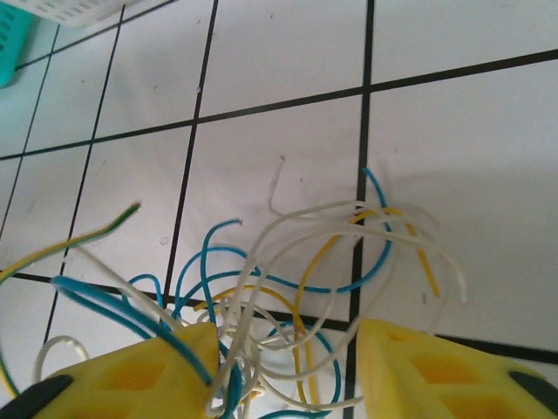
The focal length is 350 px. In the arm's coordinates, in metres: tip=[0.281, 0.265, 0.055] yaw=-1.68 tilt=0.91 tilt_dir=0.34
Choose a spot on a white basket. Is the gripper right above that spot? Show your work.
White basket: at (66, 12)
Where the gripper would land: (343, 336)
Gap right in the picture ≈ -0.193 m
Gap up in the picture ≈ 0.237 m
Picture right, in the arm's axes = (cos(yaw), sin(yaw)) = (cos(-1.68), sin(-1.68)) = (-0.109, -0.994)
Picture up, in the arm's axes = (-sin(yaw), cos(yaw)) = (0.994, -0.109)
Move = gap right * picture right + gap up * picture up = -0.193 * (-0.109, -0.994) + 0.237 * (0.994, -0.109) = (0.257, 0.166) m
New position = tip + move = (0.281, 0.265) + (0.257, 0.166) = (0.538, 0.431) m
Distance to move = sqrt(0.257^2 + 0.166^2) = 0.306 m
Lined up (within 0.02 m)? 0.306 >= 0.02, so no
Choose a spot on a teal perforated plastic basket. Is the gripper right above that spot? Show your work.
Teal perforated plastic basket: at (14, 19)
Where the gripper would land: (343, 336)
Gap right in the picture ≈ -0.291 m
Gap up in the picture ≈ 0.283 m
Picture right, in the arm's axes = (cos(yaw), sin(yaw)) = (cos(-1.68), sin(-1.68)) = (-0.109, -0.994)
Picture up, in the arm's axes = (-sin(yaw), cos(yaw)) = (0.994, -0.109)
Move = gap right * picture right + gap up * picture up = -0.291 * (-0.109, -0.994) + 0.283 * (0.994, -0.109) = (0.313, 0.258) m
New position = tip + move = (0.281, 0.265) + (0.313, 0.258) = (0.594, 0.523) m
Distance to move = sqrt(0.313^2 + 0.258^2) = 0.406 m
Lined up (within 0.02 m)? 0.406 >= 0.02, so no
